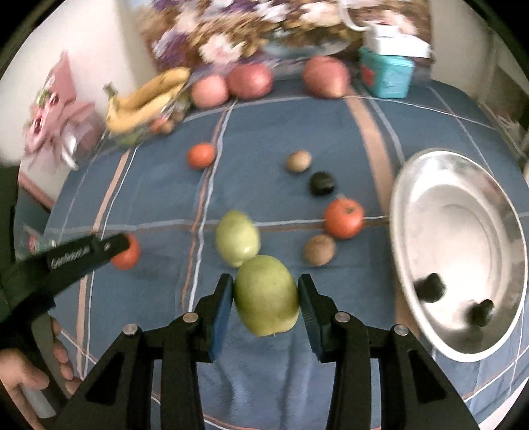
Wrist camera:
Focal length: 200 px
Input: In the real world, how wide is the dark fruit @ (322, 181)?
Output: 1.0 inches
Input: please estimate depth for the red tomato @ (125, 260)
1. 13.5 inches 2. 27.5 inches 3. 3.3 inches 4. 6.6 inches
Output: 4. 6.6 inches
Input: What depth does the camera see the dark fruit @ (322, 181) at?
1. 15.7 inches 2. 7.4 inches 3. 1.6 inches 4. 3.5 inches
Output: 2. 7.4 inches
